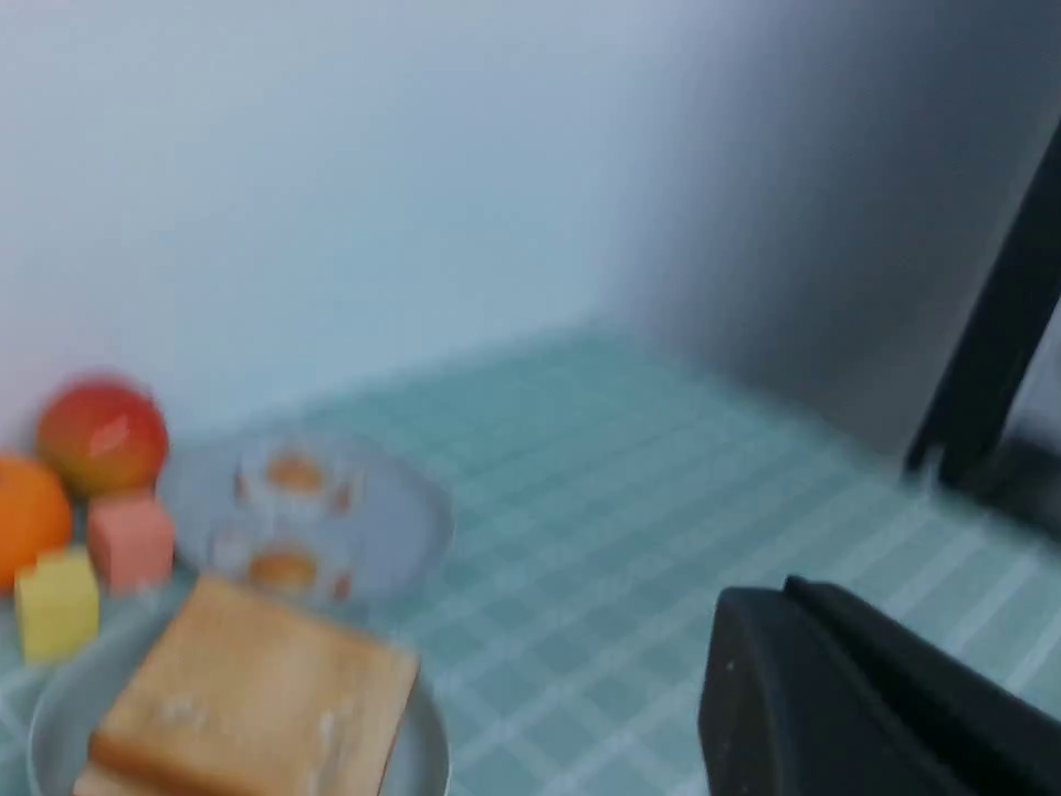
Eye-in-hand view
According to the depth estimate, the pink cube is 22 inches from the camera.
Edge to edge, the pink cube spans 2 inches.
